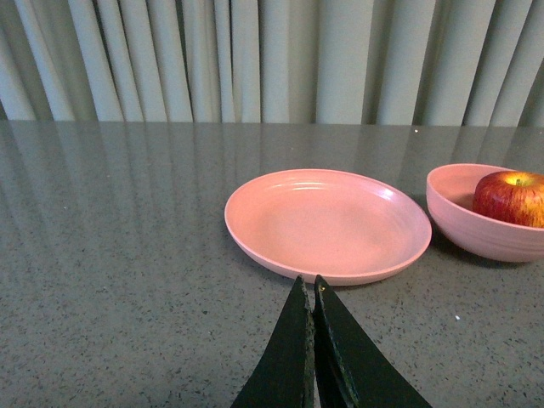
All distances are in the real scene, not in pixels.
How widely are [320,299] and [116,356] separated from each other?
0.620ft

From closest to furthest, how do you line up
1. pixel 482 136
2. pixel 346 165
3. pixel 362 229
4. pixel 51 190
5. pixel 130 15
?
1. pixel 362 229
2. pixel 51 190
3. pixel 346 165
4. pixel 130 15
5. pixel 482 136

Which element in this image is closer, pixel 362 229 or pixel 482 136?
pixel 362 229

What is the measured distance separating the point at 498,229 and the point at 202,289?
241 millimetres

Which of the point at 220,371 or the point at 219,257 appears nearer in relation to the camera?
the point at 220,371

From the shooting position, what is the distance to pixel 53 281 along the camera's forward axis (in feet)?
0.919

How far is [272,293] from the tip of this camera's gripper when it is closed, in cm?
17.7

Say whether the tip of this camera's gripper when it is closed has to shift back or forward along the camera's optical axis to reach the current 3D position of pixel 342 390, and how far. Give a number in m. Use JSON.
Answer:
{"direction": "back", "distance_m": 0.037}

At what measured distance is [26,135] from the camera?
0.627 meters

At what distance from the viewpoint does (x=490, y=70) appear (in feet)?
2.172

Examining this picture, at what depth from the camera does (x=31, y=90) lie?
2.278 ft

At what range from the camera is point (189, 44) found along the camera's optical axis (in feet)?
2.087

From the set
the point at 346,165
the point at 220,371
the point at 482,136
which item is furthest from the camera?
the point at 482,136

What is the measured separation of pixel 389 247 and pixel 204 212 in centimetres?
20.2

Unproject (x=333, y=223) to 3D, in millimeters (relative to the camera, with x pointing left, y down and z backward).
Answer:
(-65, 15, -358)

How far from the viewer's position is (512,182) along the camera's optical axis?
0.314m

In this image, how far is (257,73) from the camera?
0.674 m

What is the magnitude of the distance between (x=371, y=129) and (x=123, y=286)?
1.897 ft

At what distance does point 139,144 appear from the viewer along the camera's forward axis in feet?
1.937

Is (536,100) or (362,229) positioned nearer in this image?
(362,229)

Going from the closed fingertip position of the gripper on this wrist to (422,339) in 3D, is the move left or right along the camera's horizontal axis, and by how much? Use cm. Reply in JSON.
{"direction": "right", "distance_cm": 9.7}

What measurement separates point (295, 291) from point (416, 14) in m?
0.683

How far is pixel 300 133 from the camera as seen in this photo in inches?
26.33

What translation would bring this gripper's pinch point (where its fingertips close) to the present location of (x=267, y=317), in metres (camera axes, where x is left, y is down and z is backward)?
(0.012, 0.059, -0.149)

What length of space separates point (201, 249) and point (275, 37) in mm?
482

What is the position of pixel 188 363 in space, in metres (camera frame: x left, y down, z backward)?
(0.053, 0.099, -0.216)

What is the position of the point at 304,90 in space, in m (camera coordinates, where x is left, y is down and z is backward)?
(-0.070, -0.251, -0.719)
